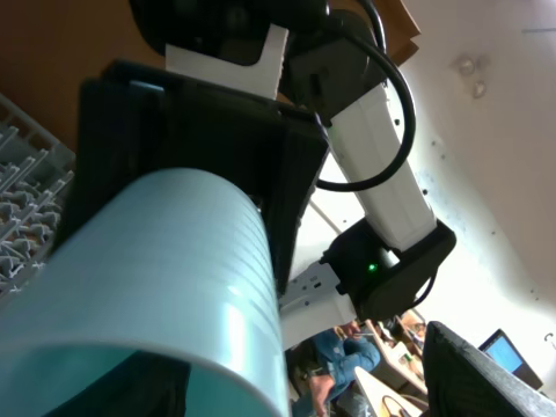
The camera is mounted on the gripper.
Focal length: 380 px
Measured from the camera, the spot at 335,385 is 2.27 metres away.
distance from the spot at 78,298 to the spot at 205,55 is roughly 0.12 metres
distance from the spot at 335,385 to the spot at 527,150 is roughly 2.20 metres
The spot at 531,188 is at a depth of 2.81 metres.
Measured from the camera, the farther of the spot at 289,335 and the spot at 337,198 is the spot at 337,198.
From the viewpoint of this photo, the spot at 205,55 is 0.16 metres away.
